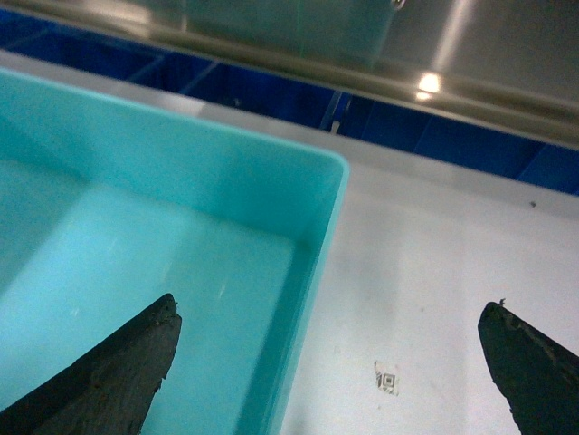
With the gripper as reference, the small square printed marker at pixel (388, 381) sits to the right.
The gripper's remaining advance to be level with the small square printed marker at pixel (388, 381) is 8.3 cm.
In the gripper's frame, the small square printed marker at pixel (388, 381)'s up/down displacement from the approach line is 14.4 cm down.
